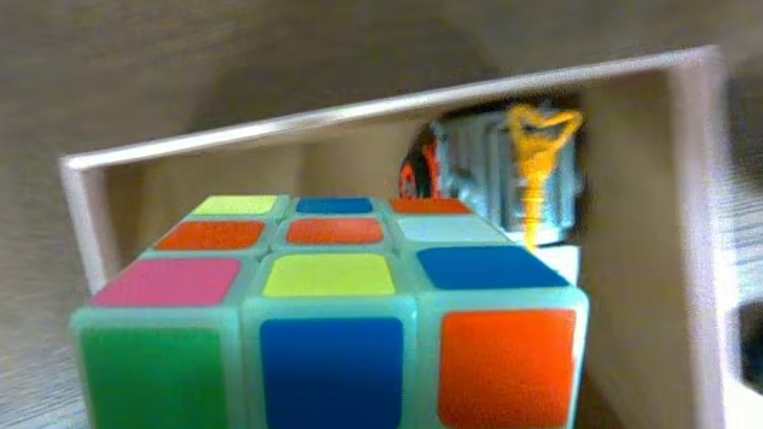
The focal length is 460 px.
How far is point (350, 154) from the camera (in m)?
0.24
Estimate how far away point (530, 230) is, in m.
0.17
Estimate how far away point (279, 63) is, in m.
0.23
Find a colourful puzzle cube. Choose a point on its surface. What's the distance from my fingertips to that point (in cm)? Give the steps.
Where the fingertips would meet: at (335, 396), depth ≈ 9.5 cm
Colourful puzzle cube: at (330, 330), depth ≈ 5.4 cm
Forward = object depth - fingertip depth = 5.4 - 9.5 = -4.1 cm
Right of the fingertips ≈ 0.0 cm
Down from the fingertips ≈ -2.2 cm
Total distance = √(forward² + right² + down²) = √((-4.1)² + 0.0² + (-2.2)²) = 4.7 cm
